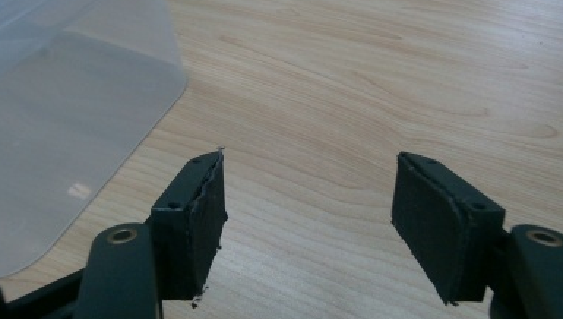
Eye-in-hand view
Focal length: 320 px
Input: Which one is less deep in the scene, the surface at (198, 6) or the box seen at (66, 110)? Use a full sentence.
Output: Of the surface at (198, 6) and the box seen at (66, 110), the one in front from the camera's view is the box seen at (66, 110).
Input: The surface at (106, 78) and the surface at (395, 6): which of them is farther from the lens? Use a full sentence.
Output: Between the surface at (395, 6) and the surface at (106, 78), the one that lies farther from the camera is the surface at (395, 6).
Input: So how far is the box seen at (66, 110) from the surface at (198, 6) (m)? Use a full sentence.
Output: Taking depth into account, the box seen at (66, 110) and the surface at (198, 6) are 0.191 metres apart.
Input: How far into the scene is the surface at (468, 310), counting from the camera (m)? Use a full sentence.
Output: In camera coordinates, the surface at (468, 310) has a depth of 0.148 metres.
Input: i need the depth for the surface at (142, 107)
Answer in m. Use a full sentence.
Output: In this image, the depth of the surface at (142, 107) is roughly 0.197 metres.
